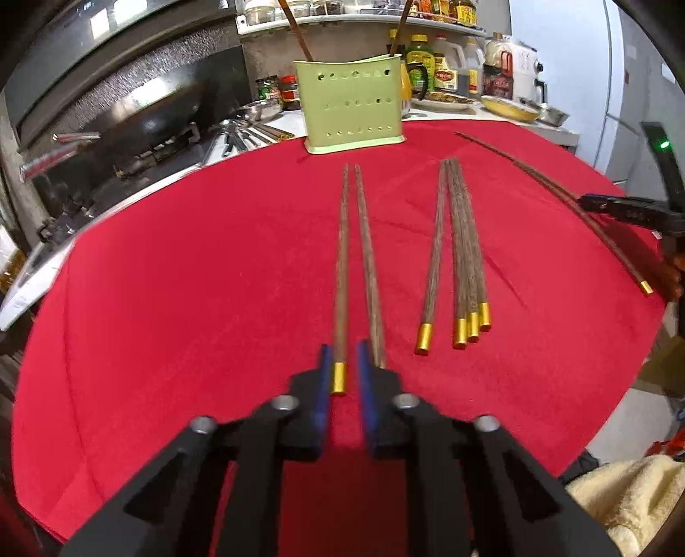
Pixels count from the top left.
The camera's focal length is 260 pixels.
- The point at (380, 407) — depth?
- 3.2 inches.
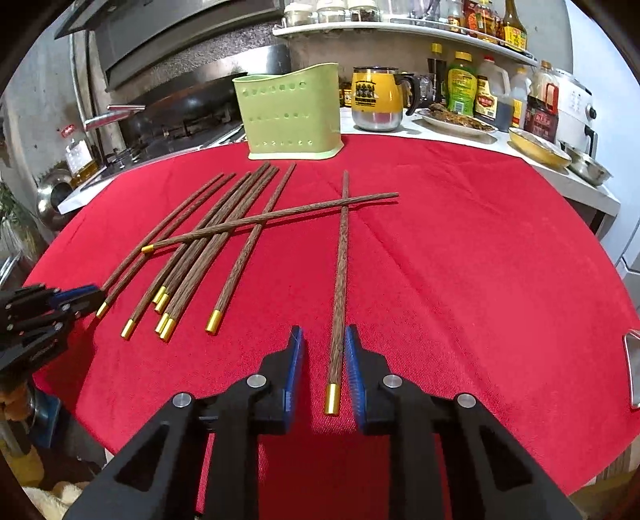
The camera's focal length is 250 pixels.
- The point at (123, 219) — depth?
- 10.7 inches.
